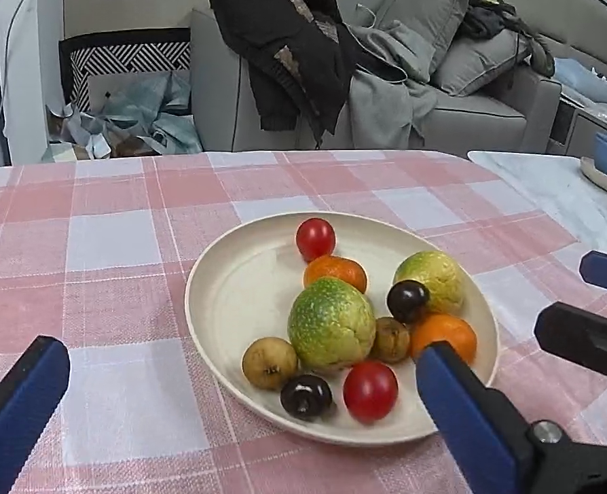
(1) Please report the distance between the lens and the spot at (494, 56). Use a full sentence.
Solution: The spot at (494, 56) has a depth from the camera of 4.4 ft.
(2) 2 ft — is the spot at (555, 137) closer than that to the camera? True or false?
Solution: False.
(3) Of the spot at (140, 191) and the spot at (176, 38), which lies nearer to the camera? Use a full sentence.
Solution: Of the spot at (140, 191) and the spot at (176, 38), the camera is closer to the spot at (140, 191).
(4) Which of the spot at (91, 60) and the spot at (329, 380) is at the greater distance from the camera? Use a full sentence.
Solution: In this photo, of the spot at (91, 60) and the spot at (329, 380), the more distant one is the spot at (91, 60).
